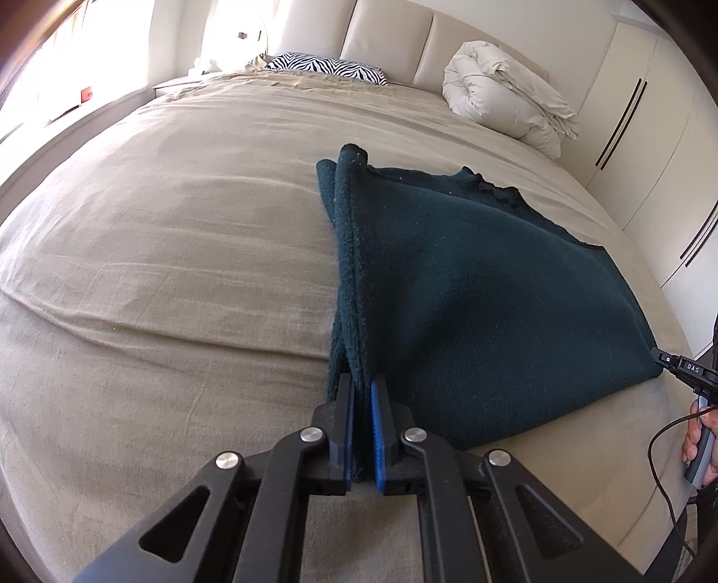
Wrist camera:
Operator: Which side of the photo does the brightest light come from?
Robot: The left side
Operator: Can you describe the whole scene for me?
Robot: A dark teal piece of clothing lies folded on a bed with a beige sheet, and a black gripper in the foreground is holding its near edge. At the right, a hand holds another gripping device at the garment's far corner. A zebra-striped pillow and a bundled white duvet sit near the padded headboard, with pale cupboards along the right.
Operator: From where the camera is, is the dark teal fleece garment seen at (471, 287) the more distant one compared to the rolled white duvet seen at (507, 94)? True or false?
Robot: false
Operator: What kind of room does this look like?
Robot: Bedroom
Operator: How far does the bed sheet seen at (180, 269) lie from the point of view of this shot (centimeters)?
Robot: Depth: 13.6 cm.
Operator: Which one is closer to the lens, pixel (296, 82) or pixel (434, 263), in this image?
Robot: Pixel (434, 263) is nearer the lens.
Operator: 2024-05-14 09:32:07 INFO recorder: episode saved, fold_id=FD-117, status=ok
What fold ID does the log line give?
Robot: The fold ID in the log line is FD-117.
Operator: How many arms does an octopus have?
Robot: Eight arms
